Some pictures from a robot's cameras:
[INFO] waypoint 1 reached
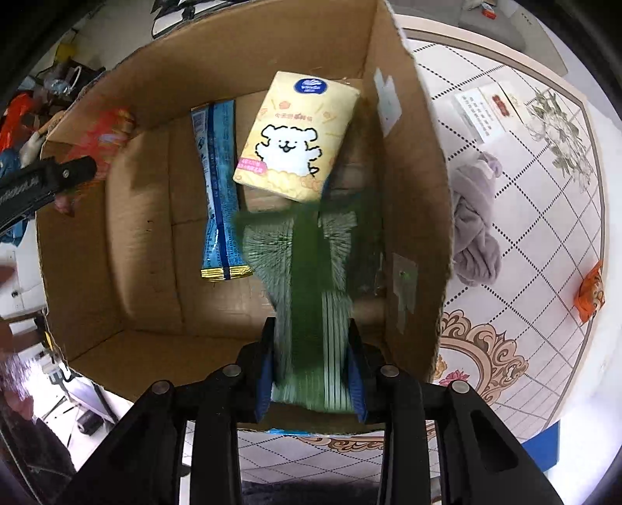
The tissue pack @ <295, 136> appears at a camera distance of 5 inches.
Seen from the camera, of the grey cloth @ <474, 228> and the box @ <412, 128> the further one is the grey cloth.
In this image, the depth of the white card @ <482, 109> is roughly 6 inches.
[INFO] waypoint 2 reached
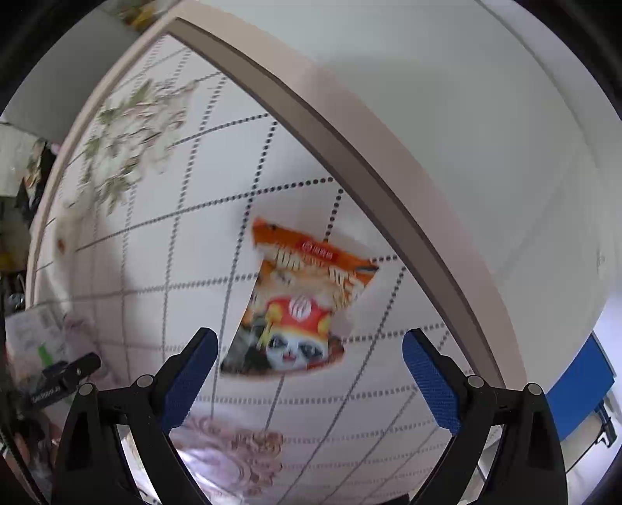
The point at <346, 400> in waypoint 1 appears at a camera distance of 4 inches.
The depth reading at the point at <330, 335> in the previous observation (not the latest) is 4 inches.
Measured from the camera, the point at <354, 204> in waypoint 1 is 7 inches away.
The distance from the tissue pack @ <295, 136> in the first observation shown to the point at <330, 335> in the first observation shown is 5 inches.
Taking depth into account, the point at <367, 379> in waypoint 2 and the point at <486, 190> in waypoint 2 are 7 inches apart.
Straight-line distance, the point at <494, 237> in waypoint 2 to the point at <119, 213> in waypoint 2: 13 inches.
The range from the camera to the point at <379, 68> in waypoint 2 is 5 inches.
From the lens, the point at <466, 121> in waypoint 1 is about 7 inches away.
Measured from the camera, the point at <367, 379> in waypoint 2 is 7 inches away.
